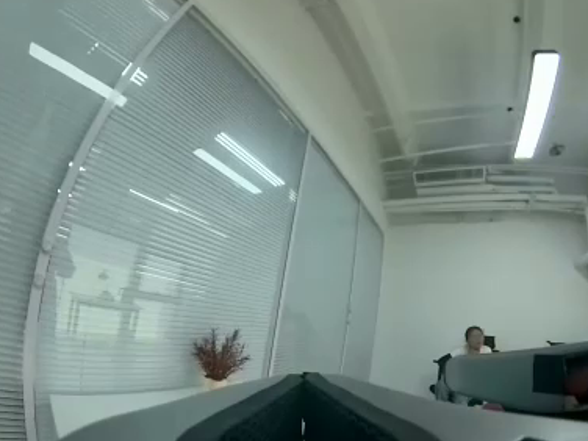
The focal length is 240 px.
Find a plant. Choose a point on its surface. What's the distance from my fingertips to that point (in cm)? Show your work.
Where the fingertips would meet: at (322, 363), depth ≈ 11.0 cm
Plant: at (219, 360), depth ≈ 80.9 cm
Forward = object depth − fingertip depth = 80.9 − 11.0 = 69.9 cm
Right of the fingertips ≈ -33.0 cm
Down from the fingertips ≈ 34.2 cm
Total distance = √(forward² + right² + down²) = √(69.9² + (-33.0)² + 34.2²) = 84.5 cm
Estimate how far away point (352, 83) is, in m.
2.287
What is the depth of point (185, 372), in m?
0.835
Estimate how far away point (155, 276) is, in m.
0.763
